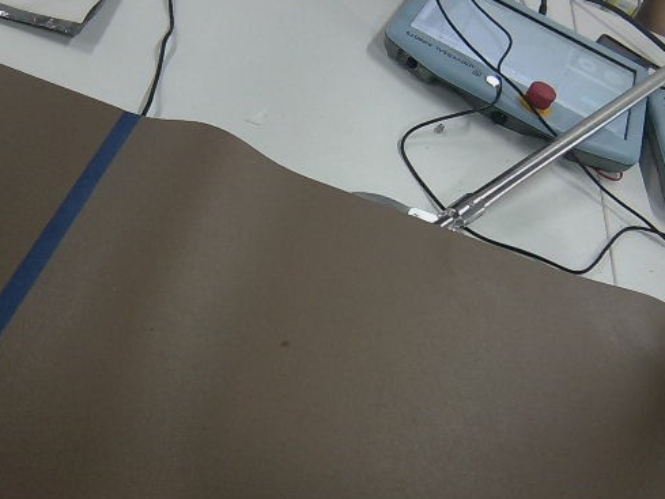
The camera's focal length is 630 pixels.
Report the depth value at point (12, 129). In cm, please. about 33.2 cm
i need the depth for point (446, 124)
In cm, please. about 64.9 cm
whats closer to the camera point (170, 108) or point (93, 314) point (93, 314)
What's the z-distance of point (94, 163) from the camera? In cm, please. about 33.5 cm
If you measured straight from point (93, 314) to point (12, 129) with a ruler, what would you get? In cm, please. about 12.2 cm
How far is point (123, 113) from where the picture was taken? In cm, please. about 36.4 cm
Measure how far point (446, 124) and point (123, 113) are from each other. In cm, please. about 37.4 cm
